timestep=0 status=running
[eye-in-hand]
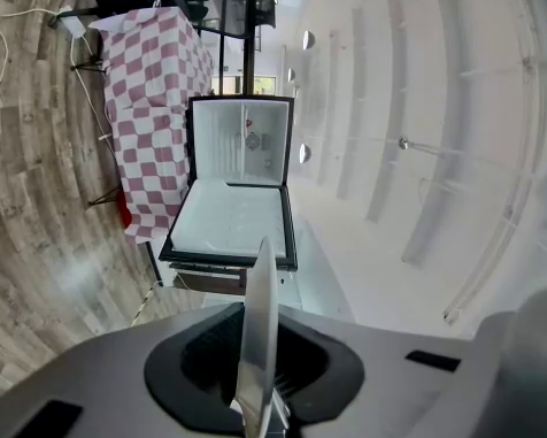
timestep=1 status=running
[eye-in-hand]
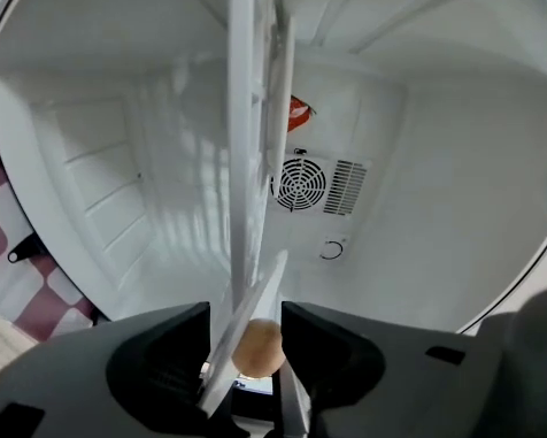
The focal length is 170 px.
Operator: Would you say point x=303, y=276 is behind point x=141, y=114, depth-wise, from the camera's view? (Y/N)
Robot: Y
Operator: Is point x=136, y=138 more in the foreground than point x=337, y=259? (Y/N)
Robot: Y
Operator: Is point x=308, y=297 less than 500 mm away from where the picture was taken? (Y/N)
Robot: Y
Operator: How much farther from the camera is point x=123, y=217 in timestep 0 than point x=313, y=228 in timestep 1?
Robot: 819 mm
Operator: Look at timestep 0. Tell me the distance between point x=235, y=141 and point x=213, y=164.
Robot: about 186 mm
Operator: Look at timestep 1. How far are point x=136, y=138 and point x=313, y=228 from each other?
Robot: about 322 mm
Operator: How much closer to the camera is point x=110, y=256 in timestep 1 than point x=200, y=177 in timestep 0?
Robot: 626 mm
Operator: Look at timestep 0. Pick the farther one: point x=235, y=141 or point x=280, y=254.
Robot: point x=235, y=141
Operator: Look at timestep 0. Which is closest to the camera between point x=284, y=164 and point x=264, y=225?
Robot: point x=264, y=225
